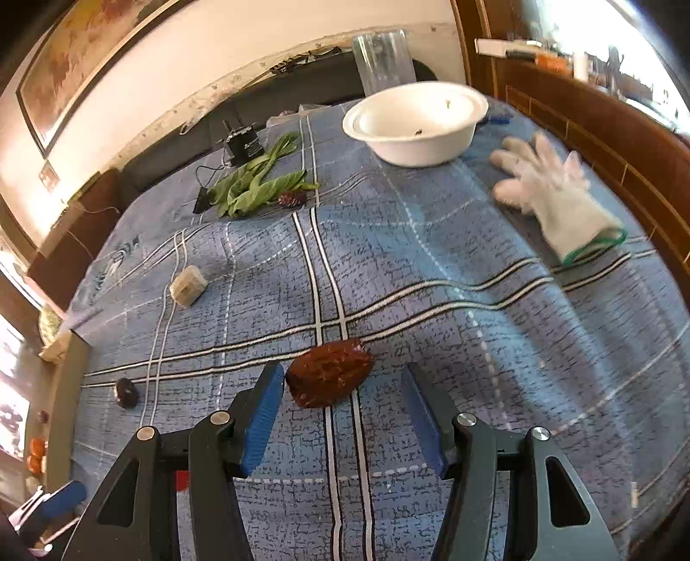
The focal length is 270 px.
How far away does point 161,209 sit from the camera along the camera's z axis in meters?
0.40

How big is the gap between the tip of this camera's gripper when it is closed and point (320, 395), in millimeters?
17

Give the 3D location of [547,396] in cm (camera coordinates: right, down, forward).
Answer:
(9.1, 4.3, 8.4)

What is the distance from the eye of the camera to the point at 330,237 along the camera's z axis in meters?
0.17

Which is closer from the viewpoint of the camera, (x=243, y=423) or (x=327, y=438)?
(x=243, y=423)

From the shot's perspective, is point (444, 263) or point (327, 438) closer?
point (327, 438)

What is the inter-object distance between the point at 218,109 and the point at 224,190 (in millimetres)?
1069

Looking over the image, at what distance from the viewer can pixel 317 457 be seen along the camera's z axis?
111mm

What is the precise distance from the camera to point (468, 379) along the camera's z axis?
10.8cm

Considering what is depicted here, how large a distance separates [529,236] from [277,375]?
179 mm

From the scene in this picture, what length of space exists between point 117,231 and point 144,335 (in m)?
0.45

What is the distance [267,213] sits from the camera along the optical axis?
24.2cm

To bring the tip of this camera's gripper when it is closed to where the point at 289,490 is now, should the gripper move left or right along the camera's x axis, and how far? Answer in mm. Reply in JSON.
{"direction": "left", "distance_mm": 26}

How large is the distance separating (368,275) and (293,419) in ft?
0.29

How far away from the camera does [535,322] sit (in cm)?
10.7

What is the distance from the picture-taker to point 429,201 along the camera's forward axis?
0.19m

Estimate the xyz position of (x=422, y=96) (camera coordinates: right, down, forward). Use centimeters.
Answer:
(9.6, -23.6, 23.3)

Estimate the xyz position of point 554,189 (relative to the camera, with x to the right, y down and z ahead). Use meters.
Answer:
(0.159, -0.081, 0.136)

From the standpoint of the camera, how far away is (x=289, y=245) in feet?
0.63

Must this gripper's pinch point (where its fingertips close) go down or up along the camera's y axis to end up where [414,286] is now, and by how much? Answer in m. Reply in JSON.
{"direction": "up", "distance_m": 0.042}

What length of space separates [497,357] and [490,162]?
0.20 metres

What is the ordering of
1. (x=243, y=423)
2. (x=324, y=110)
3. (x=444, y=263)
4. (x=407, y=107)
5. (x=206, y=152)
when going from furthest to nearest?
(x=206, y=152), (x=324, y=110), (x=407, y=107), (x=444, y=263), (x=243, y=423)

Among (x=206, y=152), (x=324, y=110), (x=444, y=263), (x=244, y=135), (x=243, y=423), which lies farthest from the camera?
(x=206, y=152)

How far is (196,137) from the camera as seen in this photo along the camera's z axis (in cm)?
99.9

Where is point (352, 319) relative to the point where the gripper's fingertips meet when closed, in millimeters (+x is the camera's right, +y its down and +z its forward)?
(5, -24, 24)

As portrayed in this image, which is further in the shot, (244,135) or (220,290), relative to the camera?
(244,135)

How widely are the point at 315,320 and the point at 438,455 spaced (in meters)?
0.11
